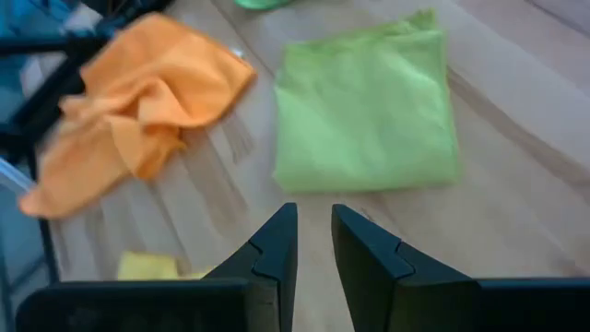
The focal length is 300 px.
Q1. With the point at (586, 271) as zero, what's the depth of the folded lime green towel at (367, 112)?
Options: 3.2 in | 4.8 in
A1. 3.2 in

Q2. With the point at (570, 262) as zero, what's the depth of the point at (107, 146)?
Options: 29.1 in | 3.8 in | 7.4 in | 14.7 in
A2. 7.4 in

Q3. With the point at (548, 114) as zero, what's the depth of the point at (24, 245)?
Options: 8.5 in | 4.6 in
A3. 8.5 in

